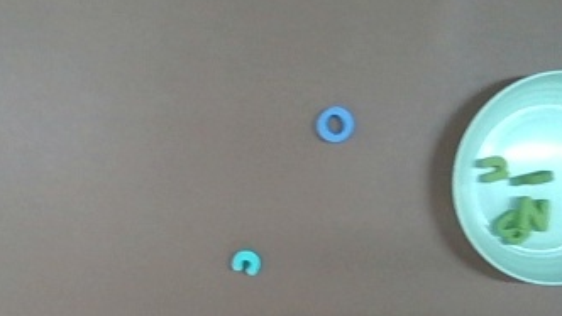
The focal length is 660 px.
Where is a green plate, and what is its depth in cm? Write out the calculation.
Location: (557, 217)
Endpoints: (560, 71), (560, 283)
Size in the image = 283 - 71 = 212 px
Physical size ≈ 19.6 cm
Distance from the camera = focal length × physical size / size in the image = 660 × 19.6 / 212 = 61.0 cm
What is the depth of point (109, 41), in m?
0.611
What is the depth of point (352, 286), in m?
0.636
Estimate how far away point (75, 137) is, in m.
0.620
